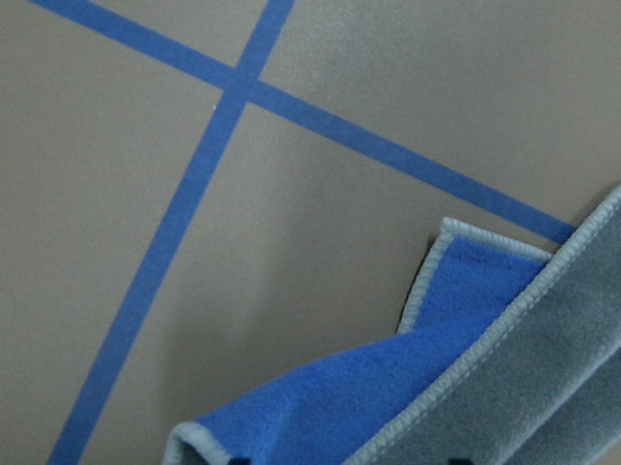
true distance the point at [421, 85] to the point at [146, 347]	15.4 centimetres
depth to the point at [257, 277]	17.6 centimetres
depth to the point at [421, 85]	19.2 centimetres
